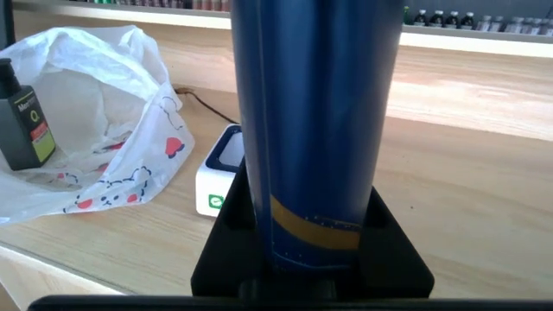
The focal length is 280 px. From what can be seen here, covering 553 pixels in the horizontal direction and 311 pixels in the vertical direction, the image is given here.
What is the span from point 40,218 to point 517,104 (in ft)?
2.46

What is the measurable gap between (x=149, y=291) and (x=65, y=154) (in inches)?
11.38

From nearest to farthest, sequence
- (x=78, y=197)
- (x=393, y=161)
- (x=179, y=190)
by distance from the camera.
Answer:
1. (x=78, y=197)
2. (x=179, y=190)
3. (x=393, y=161)

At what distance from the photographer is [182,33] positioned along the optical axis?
2.101ft

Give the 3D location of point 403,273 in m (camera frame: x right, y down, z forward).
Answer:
(0.031, 0.027, 0.066)

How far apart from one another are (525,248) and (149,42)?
580 mm

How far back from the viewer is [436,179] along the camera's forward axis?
1.333 ft

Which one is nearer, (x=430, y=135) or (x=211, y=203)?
(x=211, y=203)

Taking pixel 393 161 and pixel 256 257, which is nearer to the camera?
pixel 256 257

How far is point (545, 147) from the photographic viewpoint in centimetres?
50.2

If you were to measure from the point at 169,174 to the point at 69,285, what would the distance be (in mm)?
152

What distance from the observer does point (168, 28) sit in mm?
642

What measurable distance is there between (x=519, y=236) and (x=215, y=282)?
0.39m

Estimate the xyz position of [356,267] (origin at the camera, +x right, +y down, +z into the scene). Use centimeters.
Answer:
(2.0, 2.7, 7.0)

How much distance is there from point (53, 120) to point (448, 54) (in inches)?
26.54

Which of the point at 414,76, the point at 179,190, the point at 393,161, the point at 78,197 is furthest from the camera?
the point at 414,76

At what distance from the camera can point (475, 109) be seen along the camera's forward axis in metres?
0.54

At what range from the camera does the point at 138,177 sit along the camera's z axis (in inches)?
13.04

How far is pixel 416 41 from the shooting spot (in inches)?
16.62

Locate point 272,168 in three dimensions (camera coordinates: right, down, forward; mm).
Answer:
(0, 2, 58)

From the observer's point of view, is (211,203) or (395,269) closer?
(395,269)

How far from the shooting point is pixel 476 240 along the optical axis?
0.31 m

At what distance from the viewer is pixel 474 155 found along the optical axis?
470 millimetres
